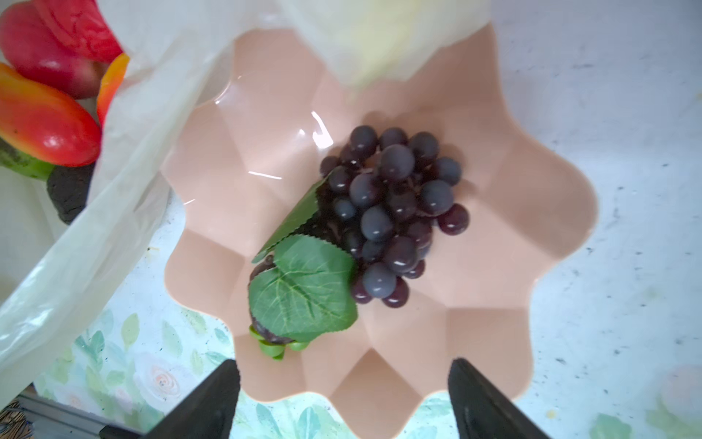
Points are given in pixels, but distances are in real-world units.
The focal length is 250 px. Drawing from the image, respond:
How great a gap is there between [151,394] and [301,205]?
14.61 inches

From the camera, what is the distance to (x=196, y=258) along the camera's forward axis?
186 millimetres

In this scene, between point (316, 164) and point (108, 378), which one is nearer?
point (316, 164)

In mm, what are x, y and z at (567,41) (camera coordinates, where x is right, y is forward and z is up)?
(133, 146, 106)

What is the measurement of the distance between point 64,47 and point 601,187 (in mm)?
384

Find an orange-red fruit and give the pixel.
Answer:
(46, 128)

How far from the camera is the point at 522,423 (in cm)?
6.2

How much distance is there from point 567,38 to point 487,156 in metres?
0.086

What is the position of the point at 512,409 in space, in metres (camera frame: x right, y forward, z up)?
(0.046, 0.067, -0.045)

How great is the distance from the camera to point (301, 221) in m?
0.146

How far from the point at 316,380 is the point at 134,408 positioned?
35.0 centimetres

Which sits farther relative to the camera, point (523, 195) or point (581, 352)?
point (581, 352)

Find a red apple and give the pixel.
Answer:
(37, 50)

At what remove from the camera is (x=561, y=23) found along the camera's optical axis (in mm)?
145

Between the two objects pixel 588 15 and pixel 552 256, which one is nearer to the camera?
pixel 552 256

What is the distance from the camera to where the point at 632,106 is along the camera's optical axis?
0.146 metres

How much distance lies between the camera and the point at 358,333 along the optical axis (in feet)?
0.667

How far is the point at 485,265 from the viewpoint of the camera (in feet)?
0.511

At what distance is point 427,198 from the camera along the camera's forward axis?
0.424 ft

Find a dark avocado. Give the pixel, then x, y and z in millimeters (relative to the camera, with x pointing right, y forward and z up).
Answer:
[70, 191], at (-232, 208, 34)
